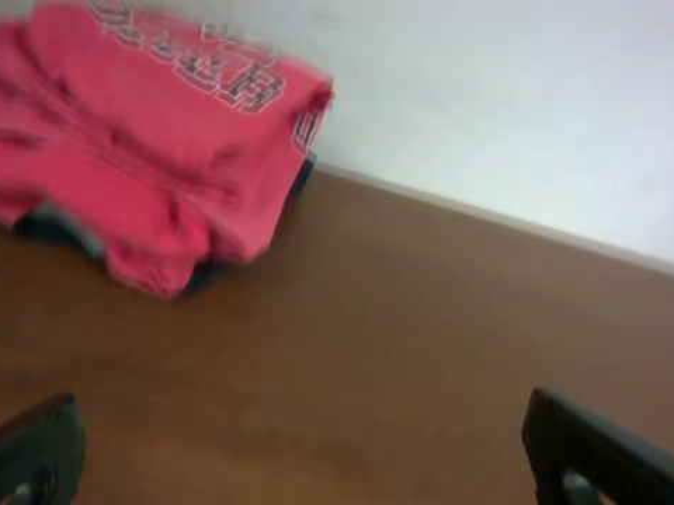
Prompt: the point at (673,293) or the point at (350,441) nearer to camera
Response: point at (350,441)

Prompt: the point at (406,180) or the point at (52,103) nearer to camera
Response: point at (52,103)

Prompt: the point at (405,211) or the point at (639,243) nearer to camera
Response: point at (405,211)

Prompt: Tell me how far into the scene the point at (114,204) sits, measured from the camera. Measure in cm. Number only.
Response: 29.0

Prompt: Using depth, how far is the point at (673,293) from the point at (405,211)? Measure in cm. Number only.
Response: 35.5

